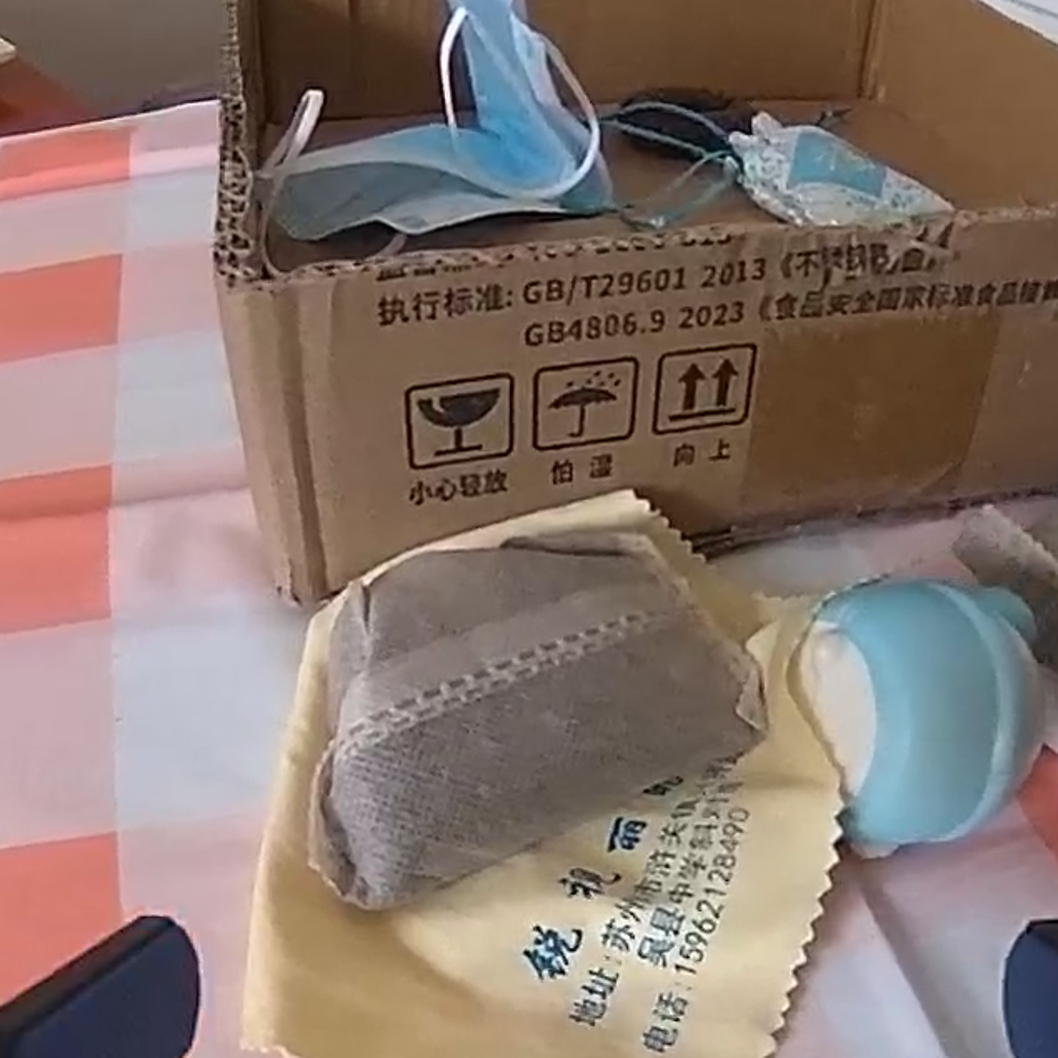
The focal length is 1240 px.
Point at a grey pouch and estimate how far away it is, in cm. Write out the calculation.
Location: (519, 685)
Edges: (439, 551), (562, 830)
Size in the image = √((562 - 439)² + (830 - 551)²) = 305 px
Actual size ≈ 5.5 cm
Depth = focal length · actual size / size in the image = 1240 · 5.5 / 305 = 22.4 cm
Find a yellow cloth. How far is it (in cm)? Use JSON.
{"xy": [565, 1025], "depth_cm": 19.3}
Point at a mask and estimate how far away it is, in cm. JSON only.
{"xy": [529, 152], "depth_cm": 33.9}
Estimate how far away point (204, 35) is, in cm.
95.6
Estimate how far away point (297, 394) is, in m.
0.216
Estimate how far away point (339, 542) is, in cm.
24.3
